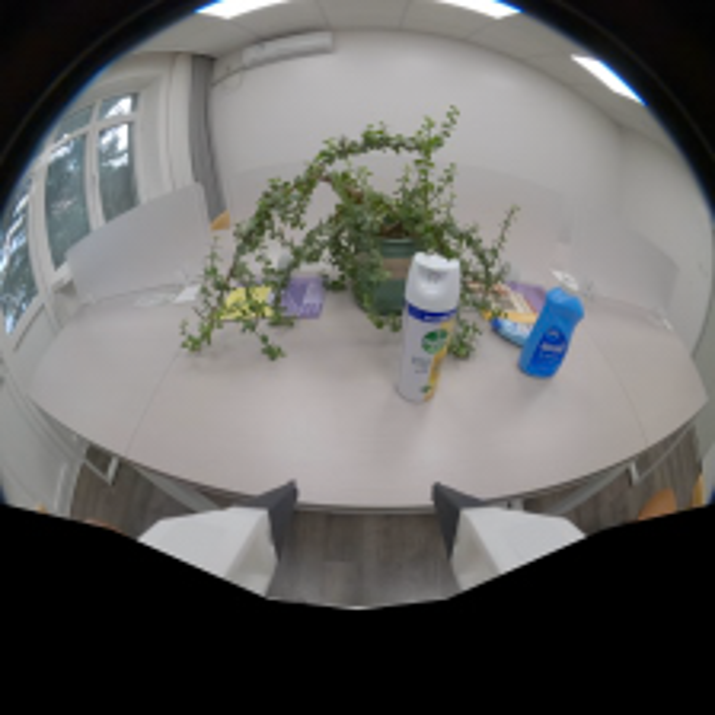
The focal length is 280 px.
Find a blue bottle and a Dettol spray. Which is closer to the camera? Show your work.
Blue bottle: at (550, 336), depth: about 37.5 cm
Dettol spray: at (426, 327), depth: about 31.5 cm
Comparison: 31.5 < 37.5
Answer: Dettol spray
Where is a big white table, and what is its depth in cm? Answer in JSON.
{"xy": [240, 400], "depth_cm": 41.5}
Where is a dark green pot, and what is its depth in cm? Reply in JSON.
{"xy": [387, 272], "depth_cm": 39.8}
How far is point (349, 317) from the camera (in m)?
0.569
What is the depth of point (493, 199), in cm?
54.8
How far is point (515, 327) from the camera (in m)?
0.490
